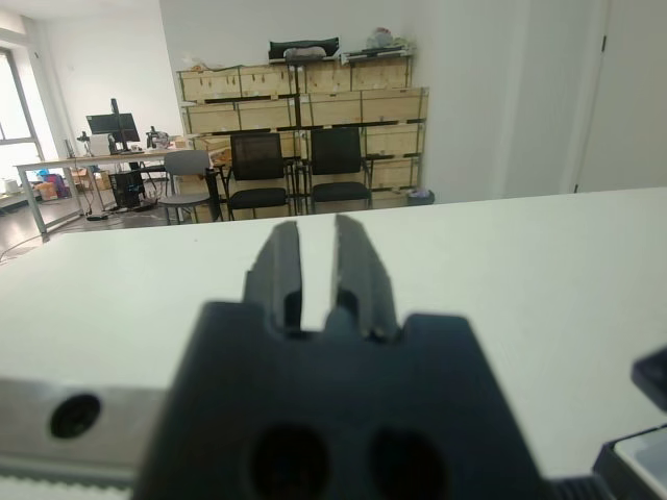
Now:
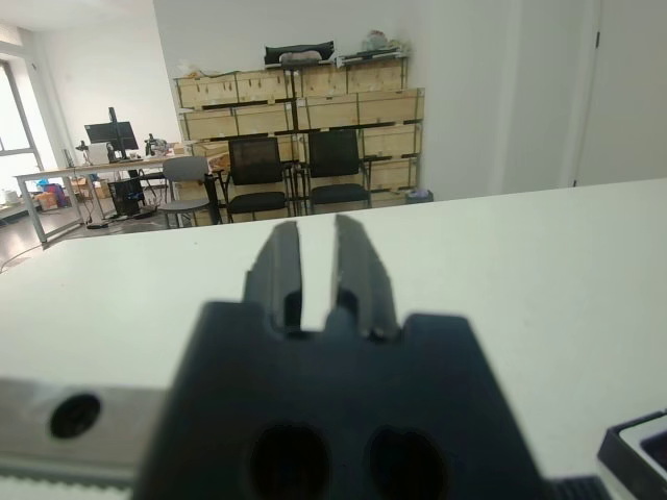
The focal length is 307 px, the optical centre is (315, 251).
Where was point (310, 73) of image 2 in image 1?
[314, 69]
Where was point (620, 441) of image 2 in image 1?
[614, 455]
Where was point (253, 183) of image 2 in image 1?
[254, 179]
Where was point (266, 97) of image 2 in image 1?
[269, 92]
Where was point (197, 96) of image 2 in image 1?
[200, 89]
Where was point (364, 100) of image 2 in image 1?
[367, 98]
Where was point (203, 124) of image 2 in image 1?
[206, 118]
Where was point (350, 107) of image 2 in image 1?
[354, 105]
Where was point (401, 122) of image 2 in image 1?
[404, 121]
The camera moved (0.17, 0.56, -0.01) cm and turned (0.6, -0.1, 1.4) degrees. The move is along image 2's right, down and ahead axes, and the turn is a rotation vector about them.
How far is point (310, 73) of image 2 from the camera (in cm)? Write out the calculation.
Same point in image 1: (314, 69)
Lens distortion: small
Without the rotation = (314, 69) rotated by (-0.6, 0.1, -1.4) degrees = (310, 73)
Parallax in x = 310 - 310 = 0 px, too small to triangulate
Depth ≈ 260.0 cm
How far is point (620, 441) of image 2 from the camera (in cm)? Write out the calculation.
Same point in image 1: (614, 455)
Lens distortion: too large to triangulate
Depth ≈ 14.4 cm
